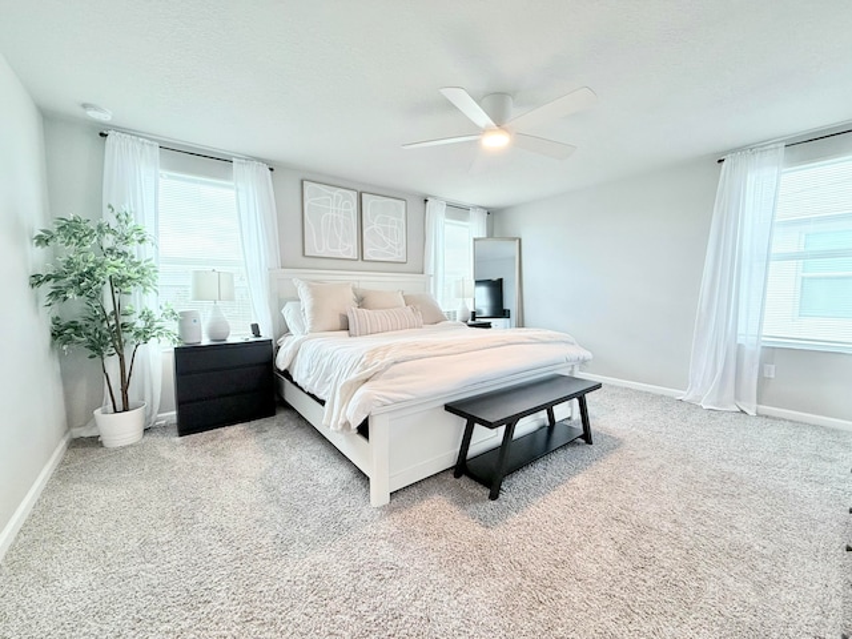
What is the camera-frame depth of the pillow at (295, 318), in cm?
338.5
